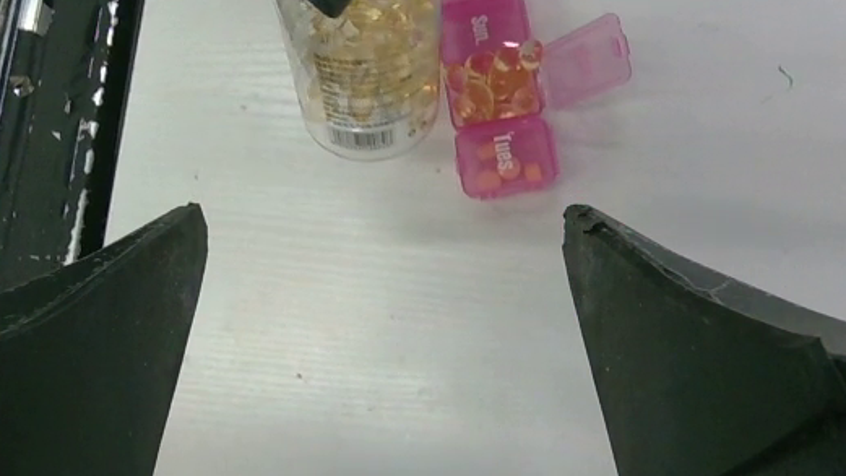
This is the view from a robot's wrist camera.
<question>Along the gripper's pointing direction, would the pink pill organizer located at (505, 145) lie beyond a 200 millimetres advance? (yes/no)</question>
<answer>no</answer>
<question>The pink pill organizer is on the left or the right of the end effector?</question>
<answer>right</answer>
